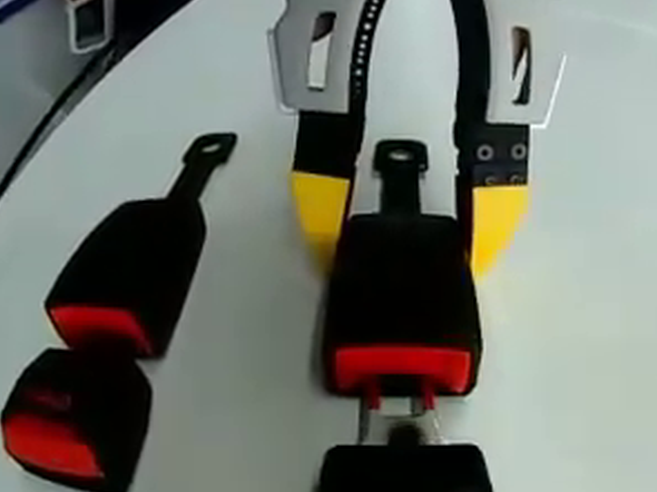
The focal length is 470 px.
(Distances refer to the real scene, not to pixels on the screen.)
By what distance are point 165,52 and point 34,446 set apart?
41.9cm

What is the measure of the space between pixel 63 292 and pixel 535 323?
0.606 ft

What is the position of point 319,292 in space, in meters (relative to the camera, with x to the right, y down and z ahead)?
(-0.004, 0.019, 0.191)

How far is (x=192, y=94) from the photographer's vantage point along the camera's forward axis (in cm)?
34.8

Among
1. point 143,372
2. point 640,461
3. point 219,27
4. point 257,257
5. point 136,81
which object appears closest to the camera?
point 640,461

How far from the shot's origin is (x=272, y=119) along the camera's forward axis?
303 mm

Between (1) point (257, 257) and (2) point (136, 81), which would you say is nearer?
(1) point (257, 257)

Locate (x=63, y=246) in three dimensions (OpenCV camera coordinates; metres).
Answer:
(-0.146, -0.006, 0.233)

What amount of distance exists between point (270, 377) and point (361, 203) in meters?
0.101

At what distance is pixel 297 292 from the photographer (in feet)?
0.630

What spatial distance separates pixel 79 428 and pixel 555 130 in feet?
0.996

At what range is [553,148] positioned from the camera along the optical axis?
0.264 m

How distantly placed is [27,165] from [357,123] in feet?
0.947

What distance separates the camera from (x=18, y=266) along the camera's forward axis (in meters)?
0.227

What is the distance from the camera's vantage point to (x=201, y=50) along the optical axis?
1.405ft

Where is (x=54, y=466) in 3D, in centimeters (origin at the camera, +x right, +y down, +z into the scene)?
(-9.2, 6.5, 12.3)

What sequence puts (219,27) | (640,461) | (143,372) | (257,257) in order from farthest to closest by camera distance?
(219,27)
(257,257)
(143,372)
(640,461)

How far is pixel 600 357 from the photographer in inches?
6.20

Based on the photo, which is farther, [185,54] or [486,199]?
[185,54]

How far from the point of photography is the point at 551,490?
123 millimetres

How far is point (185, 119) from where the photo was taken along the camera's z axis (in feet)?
1.045

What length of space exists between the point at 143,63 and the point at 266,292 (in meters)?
0.350

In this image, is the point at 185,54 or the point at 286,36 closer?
the point at 286,36
